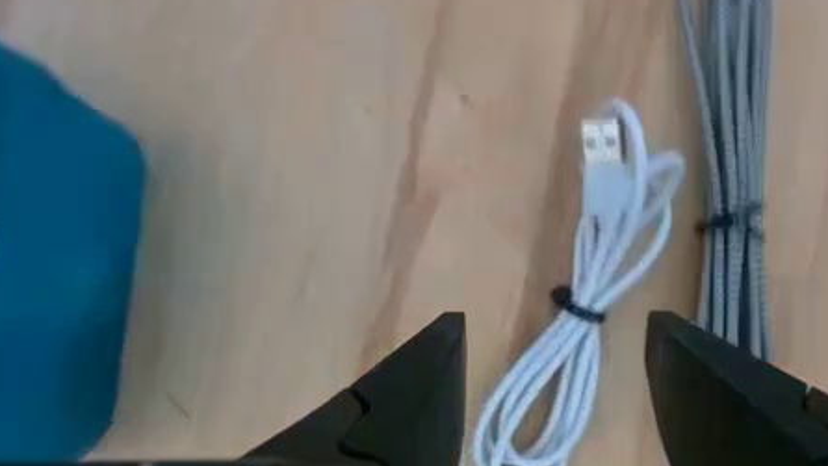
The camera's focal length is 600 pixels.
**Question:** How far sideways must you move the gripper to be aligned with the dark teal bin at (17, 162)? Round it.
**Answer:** 0.13 metres to the left, more or less.

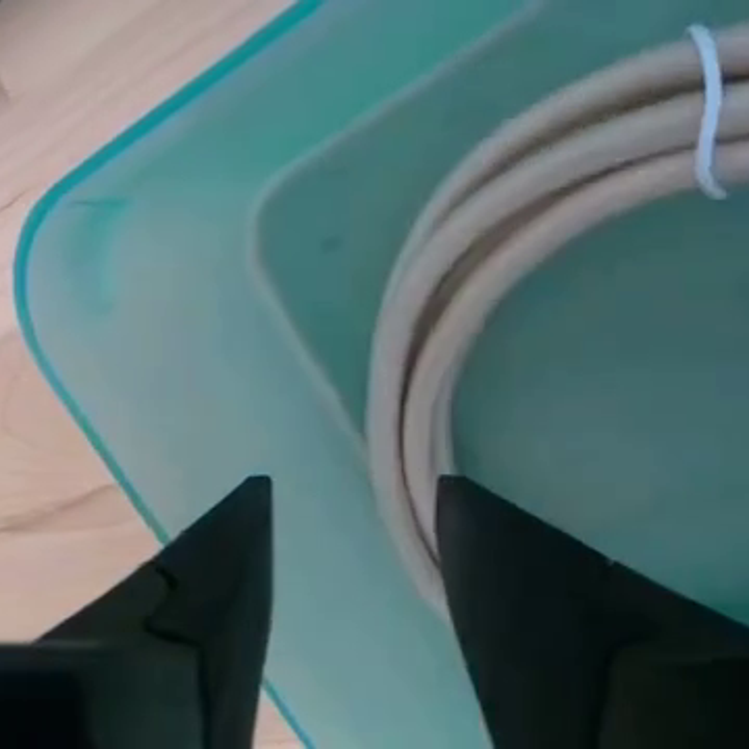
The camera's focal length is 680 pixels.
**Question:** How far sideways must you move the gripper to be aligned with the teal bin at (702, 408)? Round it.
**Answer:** 0.06 metres to the right, more or less.

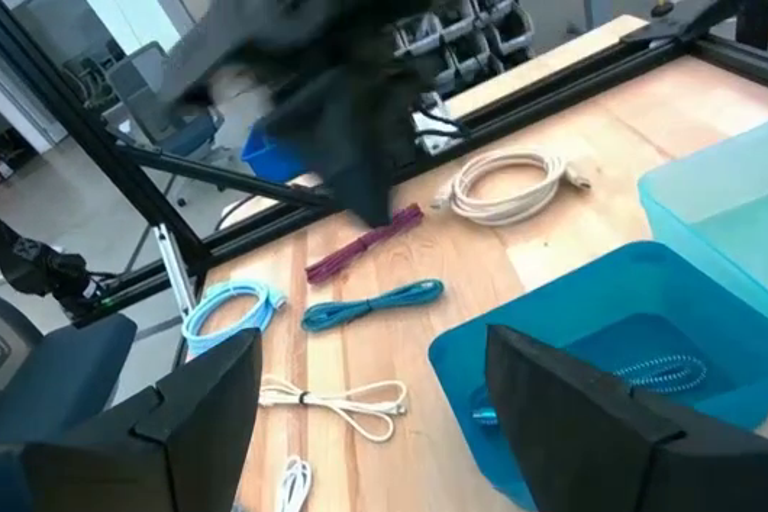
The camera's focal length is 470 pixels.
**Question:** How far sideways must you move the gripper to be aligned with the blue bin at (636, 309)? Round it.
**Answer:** 0.23 metres to the right, more or less.

